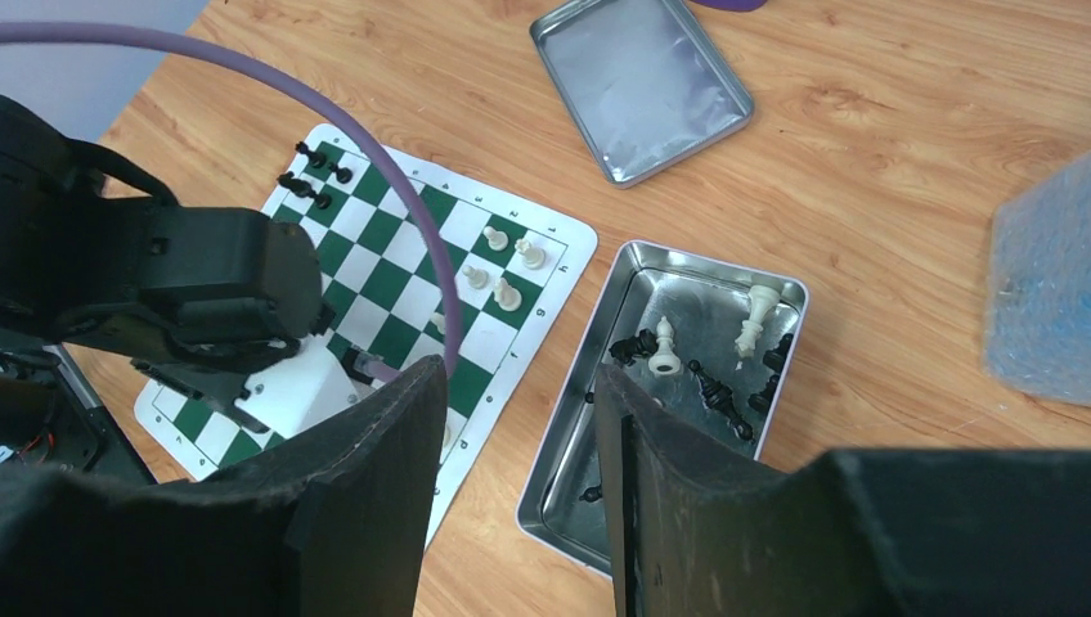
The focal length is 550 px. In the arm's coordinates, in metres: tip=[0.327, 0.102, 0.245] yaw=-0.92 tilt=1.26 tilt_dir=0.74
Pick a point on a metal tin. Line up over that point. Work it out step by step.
Metal tin: pixel (565, 423)
Going straight down, the gripper lands at: (639, 457)
Gap right in the image ≈ -0.041 m
Gap up in the image ≈ 0.020 m
Image right, in the arm's axes = (cos(yaw), sin(yaw)) = (cos(-0.92), sin(-0.92)) = (0.606, -0.796)
Image up, in the arm's axes = (-sin(yaw), cos(yaw)) = (0.796, 0.606)
Move = gap right · image right + gap up · image up = -0.041 · (0.606, -0.796) + 0.020 · (0.796, 0.606) = (-0.009, 0.045) m
Target = tip + move = (0.327, 0.102) + (-0.009, 0.045) = (0.318, 0.147) m
Distance to move = √((-0.009)² + 0.045²) = 0.046 m
Lined up already (within 0.02 m)? 0.046 ≥ 0.02, so no
